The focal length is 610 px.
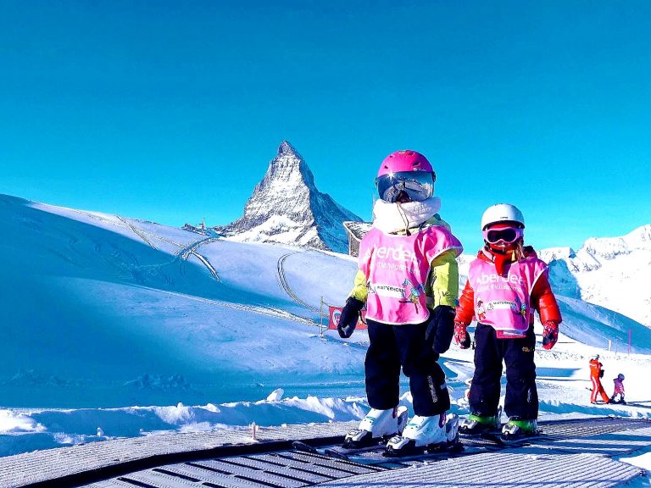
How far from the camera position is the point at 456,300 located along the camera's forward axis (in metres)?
4.47

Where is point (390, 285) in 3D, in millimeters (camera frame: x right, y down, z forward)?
(500, 324, 4639)

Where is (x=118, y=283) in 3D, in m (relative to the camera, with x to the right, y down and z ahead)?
(-7.18, 1.37, 21.36)

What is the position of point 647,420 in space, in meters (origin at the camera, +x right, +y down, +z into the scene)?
(3.96, 2.18, 7.30)

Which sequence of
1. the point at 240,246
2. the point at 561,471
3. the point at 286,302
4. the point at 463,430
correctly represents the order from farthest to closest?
the point at 240,246, the point at 286,302, the point at 463,430, the point at 561,471

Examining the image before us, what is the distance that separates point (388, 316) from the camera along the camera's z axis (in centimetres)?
462

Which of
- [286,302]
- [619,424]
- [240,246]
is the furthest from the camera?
[240,246]

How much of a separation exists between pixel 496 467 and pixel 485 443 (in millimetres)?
1388

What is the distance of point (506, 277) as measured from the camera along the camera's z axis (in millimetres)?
5788

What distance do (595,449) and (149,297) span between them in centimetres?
1725

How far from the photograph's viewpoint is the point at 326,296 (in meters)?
33.2

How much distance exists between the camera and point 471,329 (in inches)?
1103

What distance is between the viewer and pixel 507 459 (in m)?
3.84

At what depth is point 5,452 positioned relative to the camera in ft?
16.1

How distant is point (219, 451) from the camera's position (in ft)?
12.5

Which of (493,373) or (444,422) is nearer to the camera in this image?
(444,422)

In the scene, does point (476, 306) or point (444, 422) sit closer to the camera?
point (444, 422)

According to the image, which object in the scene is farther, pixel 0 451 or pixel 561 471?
pixel 0 451

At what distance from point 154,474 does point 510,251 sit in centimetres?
387

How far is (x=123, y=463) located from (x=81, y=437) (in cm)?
235

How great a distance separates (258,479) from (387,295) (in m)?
1.89

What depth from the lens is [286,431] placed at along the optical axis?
4881mm

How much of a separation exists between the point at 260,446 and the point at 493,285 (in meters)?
2.87
